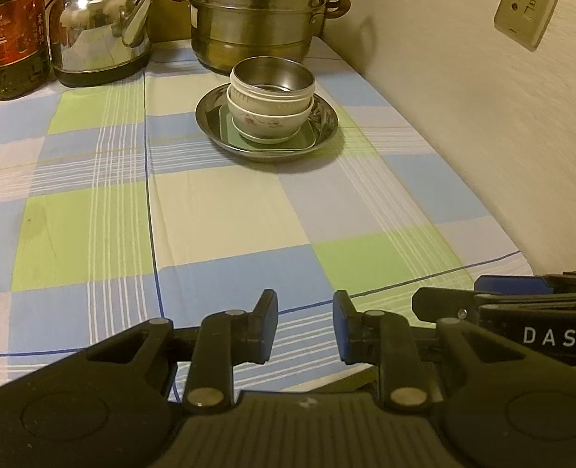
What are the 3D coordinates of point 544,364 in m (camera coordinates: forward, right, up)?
(0.059, 0.058, -0.031)

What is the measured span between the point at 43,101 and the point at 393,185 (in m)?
0.66

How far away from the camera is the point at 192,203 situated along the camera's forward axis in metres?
0.41

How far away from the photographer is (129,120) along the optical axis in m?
0.51

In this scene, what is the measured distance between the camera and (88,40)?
0.50m

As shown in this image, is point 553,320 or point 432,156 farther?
point 432,156

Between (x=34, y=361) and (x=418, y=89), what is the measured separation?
2.326 ft

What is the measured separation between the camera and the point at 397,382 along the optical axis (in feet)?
0.22

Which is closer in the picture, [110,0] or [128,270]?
[128,270]

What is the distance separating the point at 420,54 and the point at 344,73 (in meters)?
0.20

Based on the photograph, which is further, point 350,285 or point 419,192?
point 419,192

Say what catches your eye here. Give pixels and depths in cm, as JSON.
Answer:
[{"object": "white ceramic bowl", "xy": [265, 121], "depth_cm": 43.4}, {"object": "tabletop", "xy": [222, 220], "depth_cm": 40.2}, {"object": "shiny steel bowl", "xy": [272, 76], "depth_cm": 48.0}, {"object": "polished kettle", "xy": [99, 30], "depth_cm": 50.1}, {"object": "tiered steel steamer pot", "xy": [257, 7], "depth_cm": 51.5}]

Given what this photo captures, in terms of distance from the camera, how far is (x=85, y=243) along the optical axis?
35.4 cm

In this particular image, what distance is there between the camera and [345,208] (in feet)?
1.44

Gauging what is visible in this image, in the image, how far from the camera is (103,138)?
47.3 centimetres

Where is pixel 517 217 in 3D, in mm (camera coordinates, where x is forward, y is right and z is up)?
(432, 338, 21)

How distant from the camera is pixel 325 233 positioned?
0.41 meters

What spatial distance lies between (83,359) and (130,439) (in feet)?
0.10
